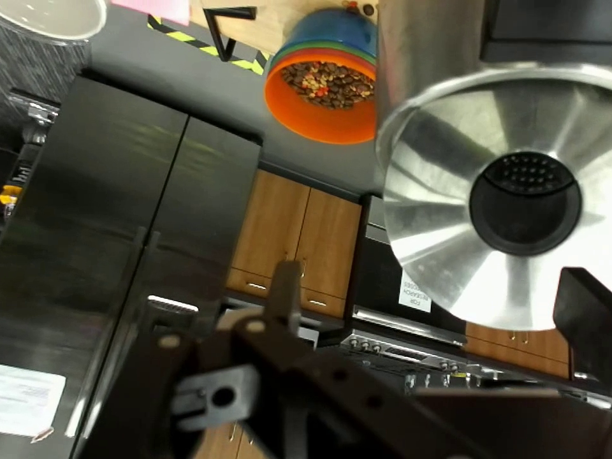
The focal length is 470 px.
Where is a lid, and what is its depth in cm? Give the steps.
Position in the image: (529, 189)
Edges: (526, 330), (530, 79)
Span in pixels = √((530 − 526)² + (330 − 79)²) = 251 px
Physical span ≈ 9.8 cm
Distance = focal length × physical span ÷ span in pixels = 470 × 9.8 ÷ 251 = 18.4 cm
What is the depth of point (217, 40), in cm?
47.0
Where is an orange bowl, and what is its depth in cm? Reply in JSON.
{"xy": [331, 126], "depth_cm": 49.8}
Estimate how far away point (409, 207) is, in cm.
19.5
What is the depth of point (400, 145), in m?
0.191
